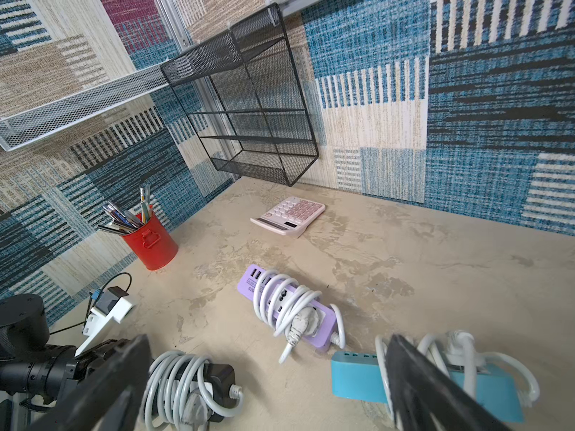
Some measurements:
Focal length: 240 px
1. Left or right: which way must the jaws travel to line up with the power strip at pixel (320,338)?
right
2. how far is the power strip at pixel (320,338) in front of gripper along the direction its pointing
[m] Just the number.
0.153
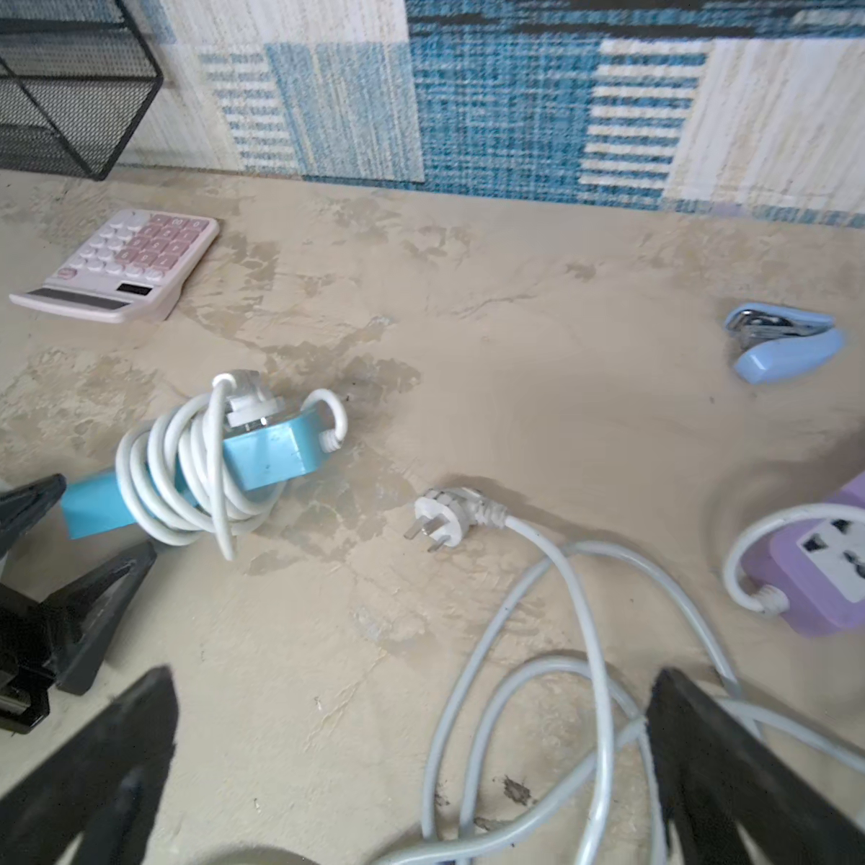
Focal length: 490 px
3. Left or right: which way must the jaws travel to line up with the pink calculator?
left
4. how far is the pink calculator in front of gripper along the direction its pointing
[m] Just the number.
0.366
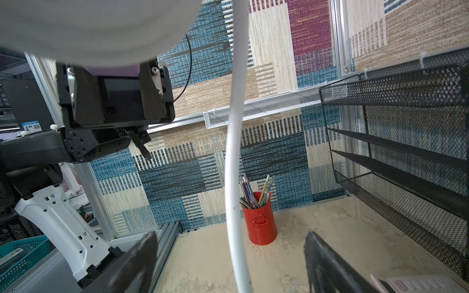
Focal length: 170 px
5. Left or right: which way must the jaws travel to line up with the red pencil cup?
right
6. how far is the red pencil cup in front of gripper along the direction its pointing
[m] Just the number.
0.279
